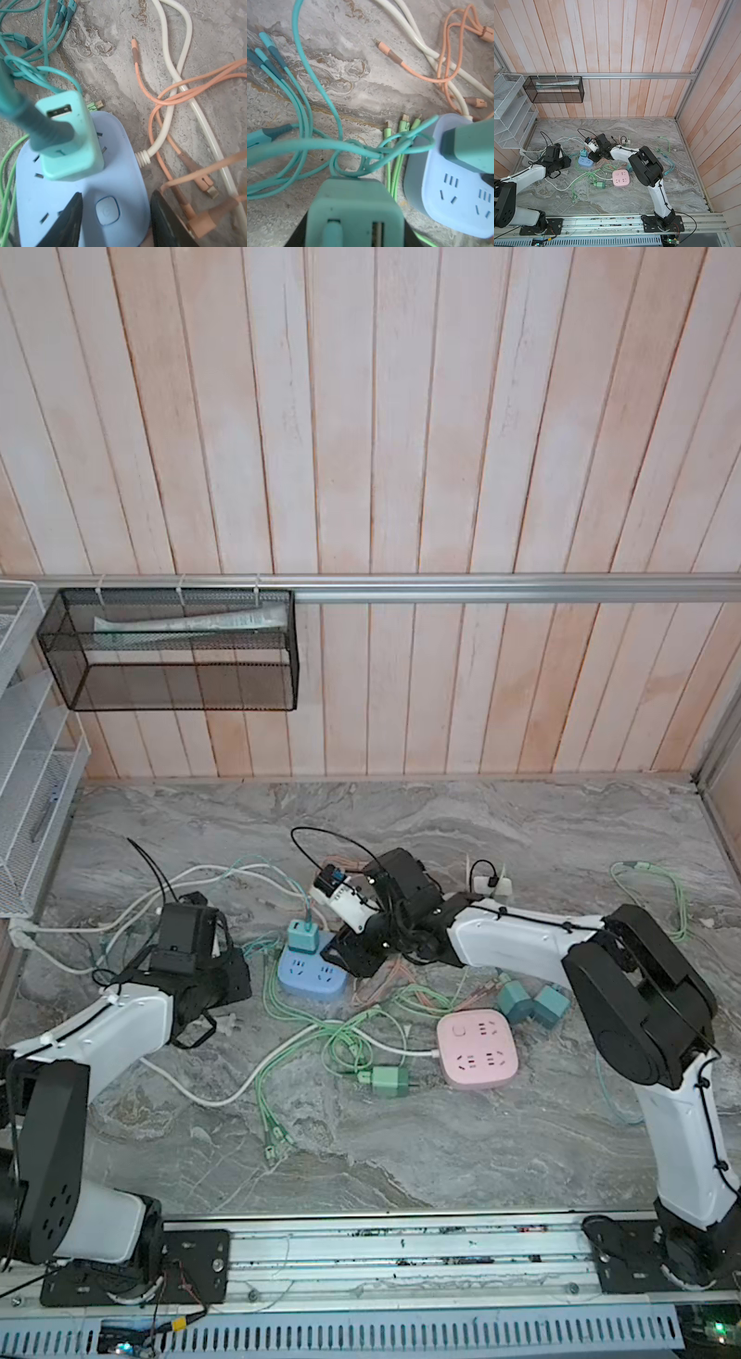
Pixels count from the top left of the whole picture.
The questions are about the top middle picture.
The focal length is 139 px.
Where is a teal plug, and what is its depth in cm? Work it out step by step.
Location: (354, 213)
Edge pixels: (307, 212), (402, 212)
Apparent size = 402 - 307 = 95 px
Real size ~ 3.9 cm
Distance = focal length * real size / apparent size = 139 * 3.9 / 95 = 5.7 cm
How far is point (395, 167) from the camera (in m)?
0.14
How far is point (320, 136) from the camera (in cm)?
13.3
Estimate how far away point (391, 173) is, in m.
0.14
